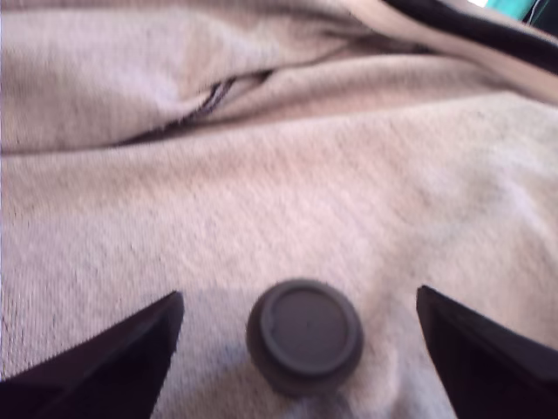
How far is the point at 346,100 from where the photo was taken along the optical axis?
233mm

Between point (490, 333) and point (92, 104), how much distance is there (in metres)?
0.18

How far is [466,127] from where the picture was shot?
0.22 meters

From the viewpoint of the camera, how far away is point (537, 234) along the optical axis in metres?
0.17

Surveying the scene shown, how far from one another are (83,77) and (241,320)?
136mm

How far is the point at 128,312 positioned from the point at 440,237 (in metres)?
0.13

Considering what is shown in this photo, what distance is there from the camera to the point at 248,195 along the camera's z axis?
0.600 feet

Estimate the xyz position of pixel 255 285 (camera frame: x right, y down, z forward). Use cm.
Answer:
(-1.1, 3.1, 15.4)

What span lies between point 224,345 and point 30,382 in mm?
71

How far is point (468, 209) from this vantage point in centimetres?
18.5

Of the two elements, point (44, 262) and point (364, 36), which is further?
point (364, 36)

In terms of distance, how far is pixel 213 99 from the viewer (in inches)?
8.24

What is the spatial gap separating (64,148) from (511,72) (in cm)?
25.1

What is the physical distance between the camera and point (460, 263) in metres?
0.17

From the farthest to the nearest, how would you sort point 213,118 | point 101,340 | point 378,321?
point 213,118, point 378,321, point 101,340

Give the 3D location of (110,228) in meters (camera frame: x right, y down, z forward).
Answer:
(-0.070, 0.008, 0.162)

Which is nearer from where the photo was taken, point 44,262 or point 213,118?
point 44,262

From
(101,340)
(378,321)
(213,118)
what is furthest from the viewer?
(213,118)

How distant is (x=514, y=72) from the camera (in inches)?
9.45

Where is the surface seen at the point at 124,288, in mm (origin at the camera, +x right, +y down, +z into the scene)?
(-58, 30, 146)

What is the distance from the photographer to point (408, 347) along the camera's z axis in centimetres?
14.2

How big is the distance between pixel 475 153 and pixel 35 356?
0.702 feet

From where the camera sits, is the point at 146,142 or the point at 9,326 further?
the point at 146,142
